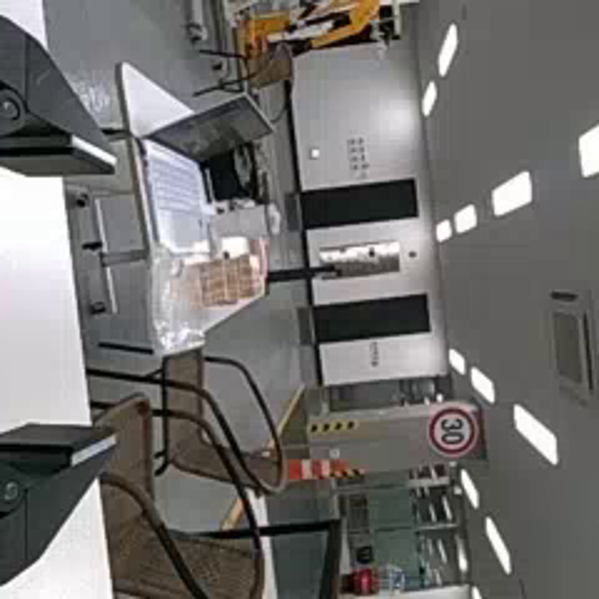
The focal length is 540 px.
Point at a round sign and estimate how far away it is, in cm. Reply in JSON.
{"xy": [455, 428], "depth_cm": 488.1}
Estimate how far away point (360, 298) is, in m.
9.30
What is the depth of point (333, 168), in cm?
899.3
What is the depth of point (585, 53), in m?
3.53
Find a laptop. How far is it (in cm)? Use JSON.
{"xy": [208, 133], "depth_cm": 122.9}
